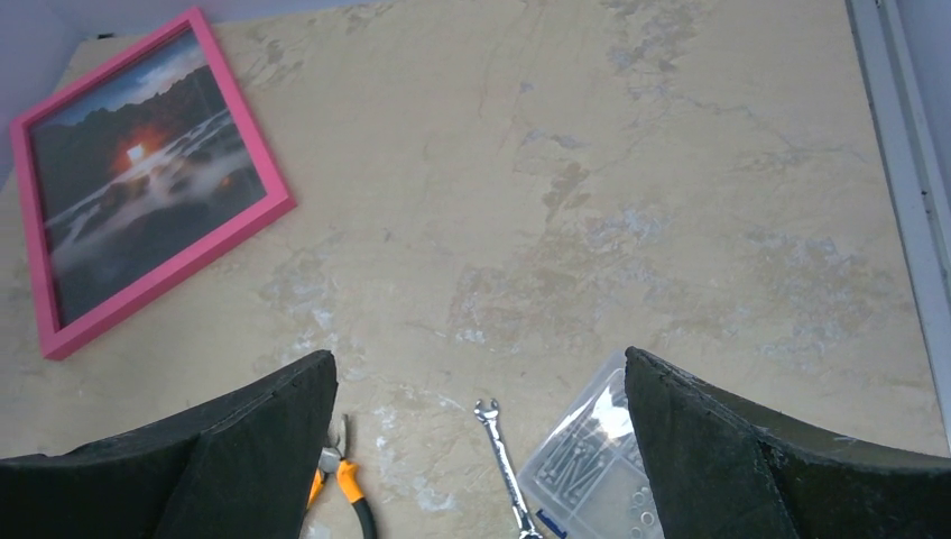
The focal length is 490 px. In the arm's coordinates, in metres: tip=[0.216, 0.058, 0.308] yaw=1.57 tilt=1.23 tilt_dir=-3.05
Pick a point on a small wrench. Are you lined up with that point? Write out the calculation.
Small wrench: pixel (487, 416)
Where the gripper would land if it went straight down: (560, 438)
Error right in the picture ≈ -0.066 m
Error up in the picture ≈ 0.023 m
Picture right, in the arm's axes = (cos(yaw), sin(yaw)) = (cos(1.57), sin(1.57)) = (0.001, 1.000)
Picture up, in the arm's axes = (-sin(yaw), cos(yaw)) = (-1.000, 0.001)
Move = error right × picture right + error up × picture up = -0.066 × (0.001, 1.000) + 0.023 × (-1.000, 0.001) = (-0.023, -0.066) m
New position = tip + move = (0.216, 0.058) + (-0.023, -0.066) = (0.193, -0.008) m
Length of the move = √((-0.023)² + (-0.066)²) = 0.070 m
Lined up (within 0.02 m)? 0.070 ≥ 0.02, so no
